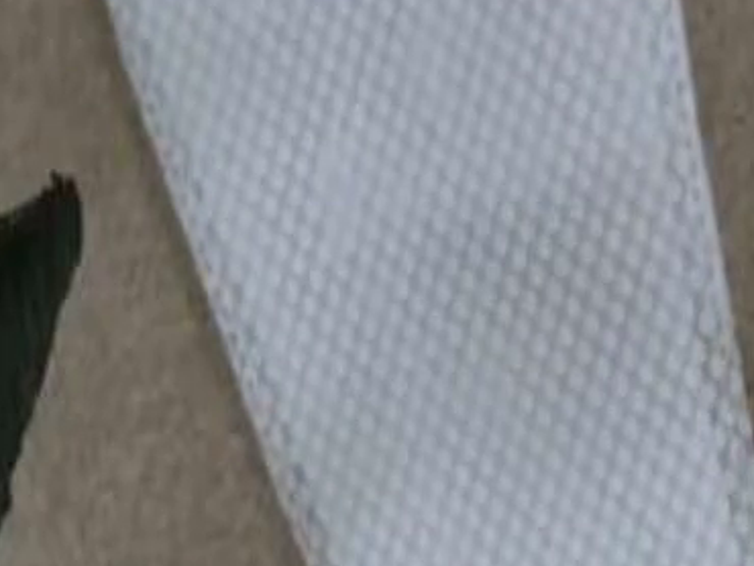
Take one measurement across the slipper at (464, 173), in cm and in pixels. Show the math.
Physical size ≈ 10.6 cm
Edge pixels: (181, 222), (699, 133)
Size in pixels = √((699 − 181)² + (222 − 133)²) = 526 px
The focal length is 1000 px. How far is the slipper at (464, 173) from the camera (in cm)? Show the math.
Depth = focal length × physical size ÷ size in pixels = 1000 × 10.6 ÷ 526 = 20.2 cm
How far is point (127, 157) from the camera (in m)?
0.208
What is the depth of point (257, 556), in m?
0.209
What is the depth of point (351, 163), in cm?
20.2
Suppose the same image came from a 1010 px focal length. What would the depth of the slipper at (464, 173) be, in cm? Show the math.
Depth = focal length × physical size ÷ size in pixels = 1010 × 10.6 ÷ 526 = 20.4 cm
